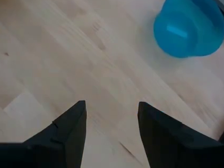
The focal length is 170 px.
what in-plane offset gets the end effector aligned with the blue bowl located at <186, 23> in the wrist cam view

Right by 16.9 centimetres, up by 4.2 centimetres.

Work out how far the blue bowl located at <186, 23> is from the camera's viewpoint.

32.8 centimetres.

